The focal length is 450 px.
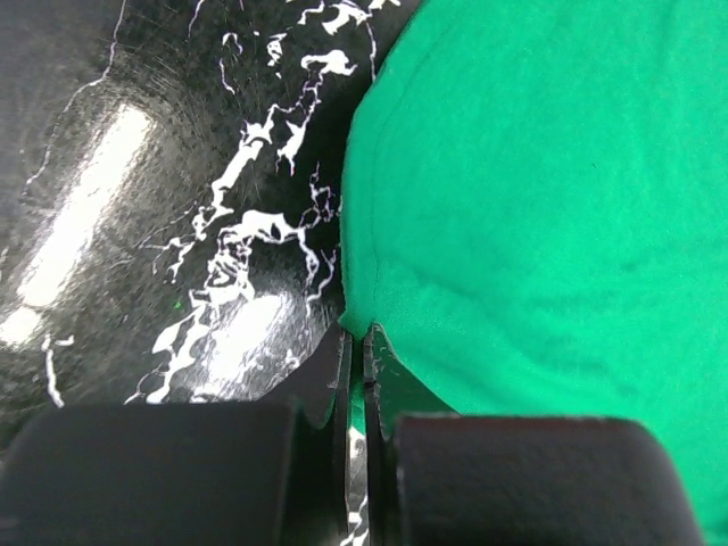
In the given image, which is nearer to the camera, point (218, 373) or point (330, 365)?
point (330, 365)

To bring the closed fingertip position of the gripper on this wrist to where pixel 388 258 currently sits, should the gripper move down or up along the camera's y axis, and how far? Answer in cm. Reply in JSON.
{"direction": "up", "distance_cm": 2.8}

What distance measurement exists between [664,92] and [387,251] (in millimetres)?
183

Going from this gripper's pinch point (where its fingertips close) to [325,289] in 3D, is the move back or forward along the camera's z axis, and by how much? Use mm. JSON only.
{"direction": "forward", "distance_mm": 69}

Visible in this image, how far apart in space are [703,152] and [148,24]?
30.7 centimetres

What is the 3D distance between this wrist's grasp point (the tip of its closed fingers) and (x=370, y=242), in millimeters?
75

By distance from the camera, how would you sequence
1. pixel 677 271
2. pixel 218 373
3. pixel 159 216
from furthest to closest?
pixel 677 271
pixel 218 373
pixel 159 216

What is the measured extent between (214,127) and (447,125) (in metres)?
0.107

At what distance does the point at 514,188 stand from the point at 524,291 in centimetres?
5.9

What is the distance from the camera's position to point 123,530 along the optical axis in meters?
0.028

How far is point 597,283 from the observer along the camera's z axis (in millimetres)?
266

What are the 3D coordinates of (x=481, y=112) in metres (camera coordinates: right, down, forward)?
(0.057, -0.081, 0.217)

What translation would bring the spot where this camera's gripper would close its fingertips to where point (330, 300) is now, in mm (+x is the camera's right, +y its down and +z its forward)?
(-16, -8, 72)

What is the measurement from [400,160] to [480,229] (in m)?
0.057

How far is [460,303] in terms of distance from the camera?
0.240 m

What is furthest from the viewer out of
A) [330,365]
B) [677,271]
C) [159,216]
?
[677,271]

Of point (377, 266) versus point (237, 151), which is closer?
point (237, 151)

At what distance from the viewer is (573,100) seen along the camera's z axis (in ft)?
0.751

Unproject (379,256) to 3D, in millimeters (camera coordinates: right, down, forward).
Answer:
(7, -10, 219)

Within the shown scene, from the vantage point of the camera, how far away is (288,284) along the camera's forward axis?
8.35 inches

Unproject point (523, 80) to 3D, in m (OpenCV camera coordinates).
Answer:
(0.078, -0.097, 0.217)

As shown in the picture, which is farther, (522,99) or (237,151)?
(522,99)

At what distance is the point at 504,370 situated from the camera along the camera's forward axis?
0.260m

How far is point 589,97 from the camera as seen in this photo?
23.1 cm

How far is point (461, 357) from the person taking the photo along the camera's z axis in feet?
0.818

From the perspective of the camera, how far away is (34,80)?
6.40 inches

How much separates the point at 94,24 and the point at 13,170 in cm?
6.3
